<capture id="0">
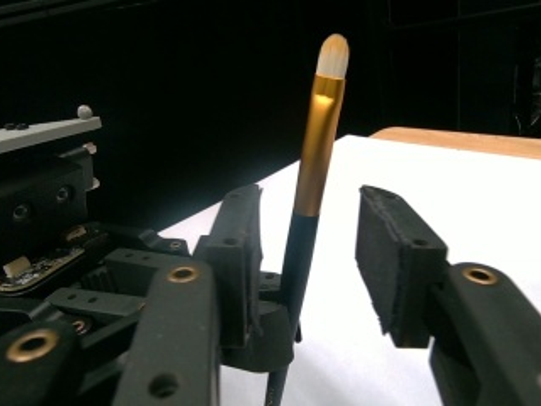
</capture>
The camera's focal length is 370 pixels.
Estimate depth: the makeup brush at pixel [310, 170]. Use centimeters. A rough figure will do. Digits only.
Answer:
10
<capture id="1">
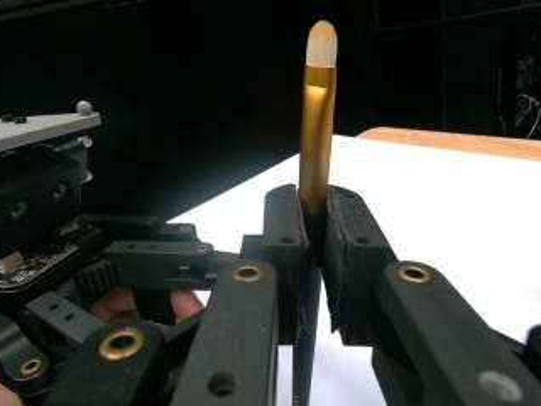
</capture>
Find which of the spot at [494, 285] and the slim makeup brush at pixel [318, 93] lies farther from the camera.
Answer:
spot at [494, 285]
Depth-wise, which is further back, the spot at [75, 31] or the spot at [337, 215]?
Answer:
spot at [75, 31]
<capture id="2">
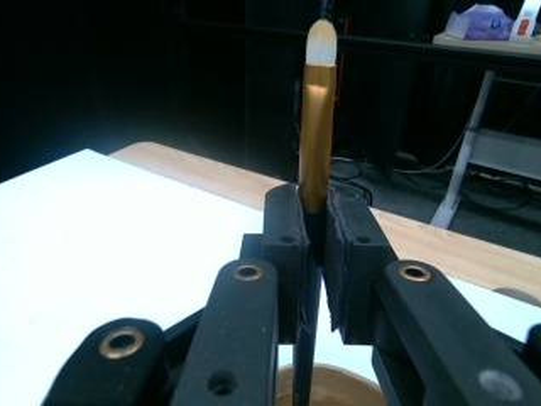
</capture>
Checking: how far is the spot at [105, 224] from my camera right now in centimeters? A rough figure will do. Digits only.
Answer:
38
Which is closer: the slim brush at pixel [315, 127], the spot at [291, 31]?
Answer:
slim brush at pixel [315, 127]
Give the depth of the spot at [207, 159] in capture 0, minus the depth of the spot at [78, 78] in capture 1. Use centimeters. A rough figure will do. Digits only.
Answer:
25
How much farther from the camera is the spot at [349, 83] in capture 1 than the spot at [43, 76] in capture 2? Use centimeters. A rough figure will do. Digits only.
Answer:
44
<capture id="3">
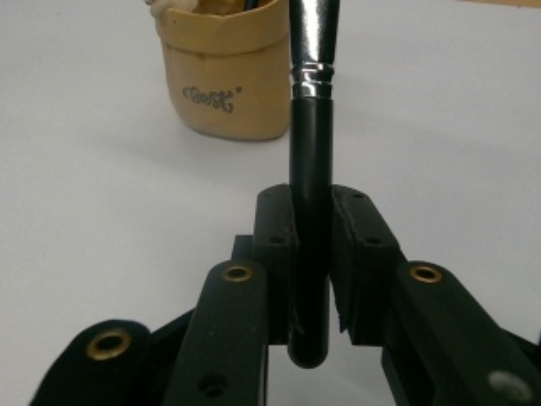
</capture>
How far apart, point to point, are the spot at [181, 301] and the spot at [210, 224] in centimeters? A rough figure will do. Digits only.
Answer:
4
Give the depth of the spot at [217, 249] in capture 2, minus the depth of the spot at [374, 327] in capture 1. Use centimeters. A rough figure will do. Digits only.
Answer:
26
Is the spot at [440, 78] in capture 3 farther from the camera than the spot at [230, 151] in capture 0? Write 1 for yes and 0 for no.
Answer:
0
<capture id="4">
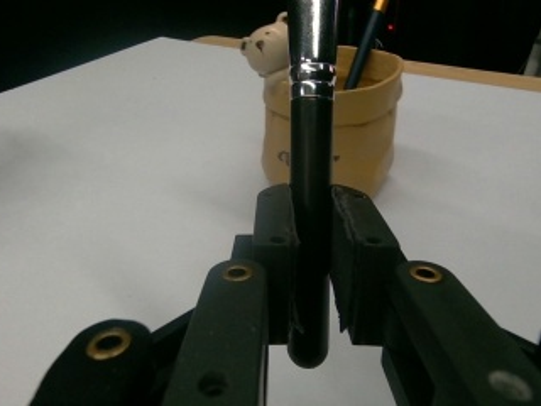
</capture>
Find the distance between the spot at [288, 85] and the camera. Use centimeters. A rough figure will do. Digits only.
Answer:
19
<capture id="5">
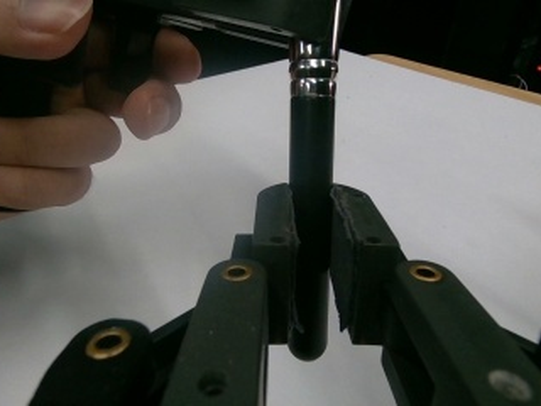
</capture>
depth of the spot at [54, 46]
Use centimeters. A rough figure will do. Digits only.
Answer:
9
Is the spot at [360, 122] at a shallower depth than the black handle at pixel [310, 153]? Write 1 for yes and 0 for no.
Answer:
0
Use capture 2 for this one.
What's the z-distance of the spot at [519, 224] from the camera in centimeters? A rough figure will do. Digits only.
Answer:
156
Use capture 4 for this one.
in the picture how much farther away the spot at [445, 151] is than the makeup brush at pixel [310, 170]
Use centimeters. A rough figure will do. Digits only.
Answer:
18
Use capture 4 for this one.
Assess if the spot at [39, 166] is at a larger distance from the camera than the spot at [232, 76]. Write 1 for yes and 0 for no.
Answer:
0
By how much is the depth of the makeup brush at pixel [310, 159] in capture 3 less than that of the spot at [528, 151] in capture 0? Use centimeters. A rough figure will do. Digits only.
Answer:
36
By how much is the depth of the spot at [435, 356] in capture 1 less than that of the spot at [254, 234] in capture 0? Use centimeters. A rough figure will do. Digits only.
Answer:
4
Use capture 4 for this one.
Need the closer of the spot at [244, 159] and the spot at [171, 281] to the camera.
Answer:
spot at [171, 281]
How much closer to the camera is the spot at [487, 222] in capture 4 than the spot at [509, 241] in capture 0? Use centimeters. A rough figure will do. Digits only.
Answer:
9
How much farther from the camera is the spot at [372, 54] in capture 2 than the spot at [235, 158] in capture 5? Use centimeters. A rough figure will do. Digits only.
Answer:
65
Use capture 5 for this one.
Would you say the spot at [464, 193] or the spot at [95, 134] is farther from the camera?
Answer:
spot at [464, 193]
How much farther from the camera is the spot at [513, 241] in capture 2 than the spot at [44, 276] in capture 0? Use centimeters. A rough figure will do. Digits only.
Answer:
131
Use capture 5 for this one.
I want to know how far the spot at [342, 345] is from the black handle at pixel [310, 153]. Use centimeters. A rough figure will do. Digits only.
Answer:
11
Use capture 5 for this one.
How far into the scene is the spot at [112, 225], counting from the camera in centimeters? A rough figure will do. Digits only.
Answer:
23
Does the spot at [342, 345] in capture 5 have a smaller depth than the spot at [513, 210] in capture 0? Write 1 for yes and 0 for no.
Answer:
1
